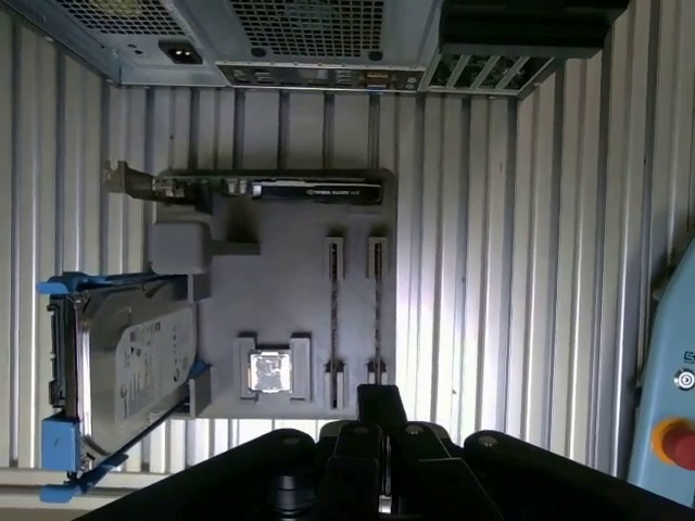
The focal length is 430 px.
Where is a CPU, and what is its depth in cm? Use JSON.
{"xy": [269, 371], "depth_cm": 35.9}
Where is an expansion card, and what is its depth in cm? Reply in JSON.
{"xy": [272, 190], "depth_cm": 29.3}
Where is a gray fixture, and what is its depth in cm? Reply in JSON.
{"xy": [283, 282], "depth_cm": 36.6}
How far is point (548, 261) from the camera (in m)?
0.370
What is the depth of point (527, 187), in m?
0.368
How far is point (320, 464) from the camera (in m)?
0.104
